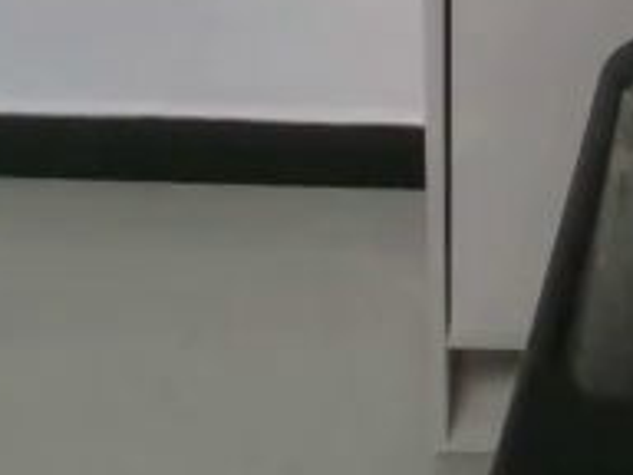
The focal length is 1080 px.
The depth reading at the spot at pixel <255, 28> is 30 in.
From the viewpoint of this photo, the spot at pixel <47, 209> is 34 in away.
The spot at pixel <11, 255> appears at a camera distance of 33 in.
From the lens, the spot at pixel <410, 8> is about 28 in away.
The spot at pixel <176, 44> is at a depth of 31 in.
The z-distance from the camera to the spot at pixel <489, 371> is 28 in.
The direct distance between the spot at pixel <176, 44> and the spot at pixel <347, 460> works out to 12 in.
